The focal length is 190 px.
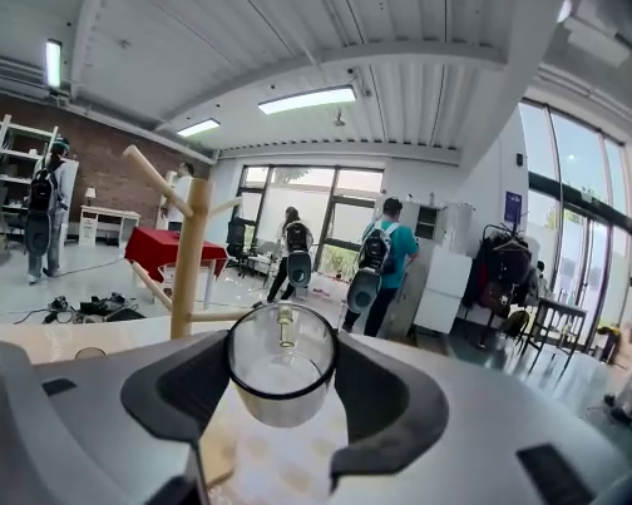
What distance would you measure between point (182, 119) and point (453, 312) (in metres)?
5.514

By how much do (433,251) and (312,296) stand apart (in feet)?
6.556

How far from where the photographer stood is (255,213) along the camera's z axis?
4.243 metres

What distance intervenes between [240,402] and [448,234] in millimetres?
2797

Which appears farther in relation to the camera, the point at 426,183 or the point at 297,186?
the point at 297,186

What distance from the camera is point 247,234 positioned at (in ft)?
14.090

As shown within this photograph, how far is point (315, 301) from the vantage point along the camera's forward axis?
3.149 metres

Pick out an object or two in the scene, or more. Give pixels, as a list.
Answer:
- clear glass cup (282,367)

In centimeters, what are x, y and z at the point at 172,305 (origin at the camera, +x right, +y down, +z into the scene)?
(-12.3, 4.8, 13.4)

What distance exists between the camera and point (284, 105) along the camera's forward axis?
6.010ft

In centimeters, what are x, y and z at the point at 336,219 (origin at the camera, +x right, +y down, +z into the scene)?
(39.8, -61.6, 358.2)

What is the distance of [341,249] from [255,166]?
2953mm

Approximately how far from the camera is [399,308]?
2.479m

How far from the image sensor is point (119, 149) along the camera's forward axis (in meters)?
2.388

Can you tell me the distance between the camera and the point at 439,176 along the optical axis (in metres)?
2.635

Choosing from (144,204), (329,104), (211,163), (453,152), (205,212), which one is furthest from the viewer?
(211,163)

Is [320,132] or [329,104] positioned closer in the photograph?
[329,104]

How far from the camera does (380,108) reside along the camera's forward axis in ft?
6.805
